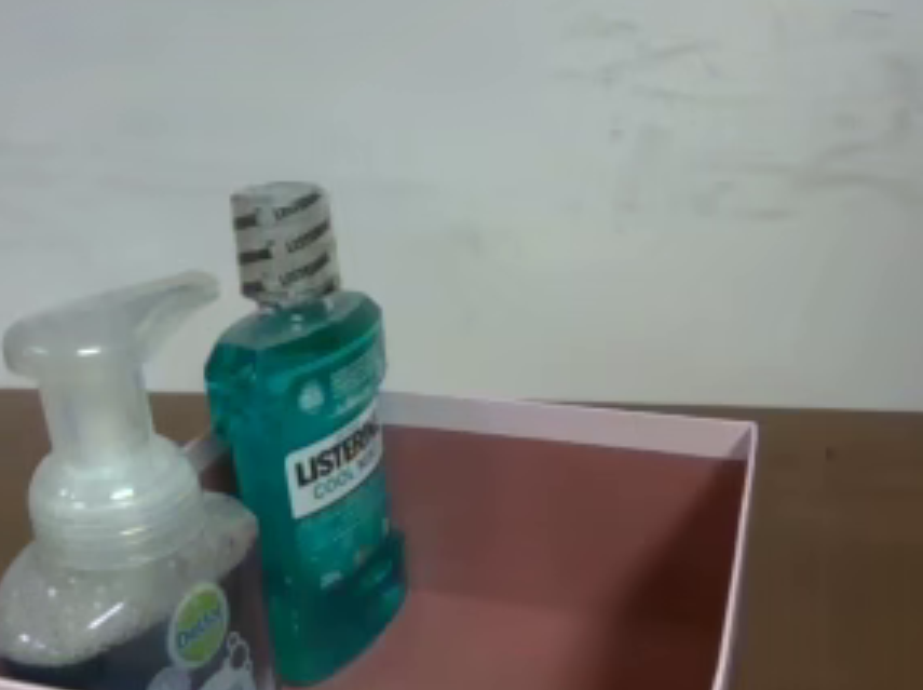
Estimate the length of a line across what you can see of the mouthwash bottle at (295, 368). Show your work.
Real size ≈ 17.9 cm
Endpoints: (277, 182), (325, 679)
Size in the image = √((325 - 277)² + (679 - 182)²) = 499 px
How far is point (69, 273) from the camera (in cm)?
62.7
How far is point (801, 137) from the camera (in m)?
0.55
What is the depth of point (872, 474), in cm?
55.0
